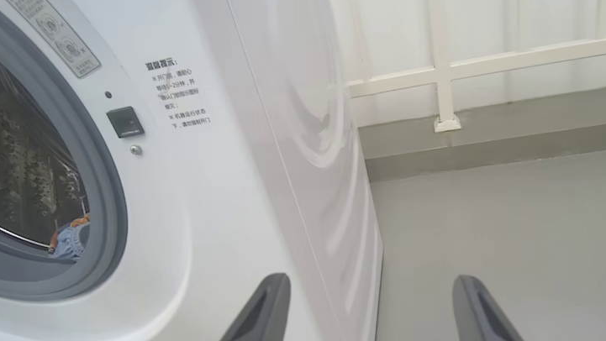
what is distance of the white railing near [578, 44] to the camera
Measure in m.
1.11 meters, roughly.
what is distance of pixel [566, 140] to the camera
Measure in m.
1.04 meters, roughly.
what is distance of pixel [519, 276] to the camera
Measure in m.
0.71 meters, roughly.
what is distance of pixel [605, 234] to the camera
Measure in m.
0.75 meters, roughly.
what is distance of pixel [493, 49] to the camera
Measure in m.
1.21 meters, roughly.
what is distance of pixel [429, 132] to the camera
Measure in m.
1.26 meters, roughly.
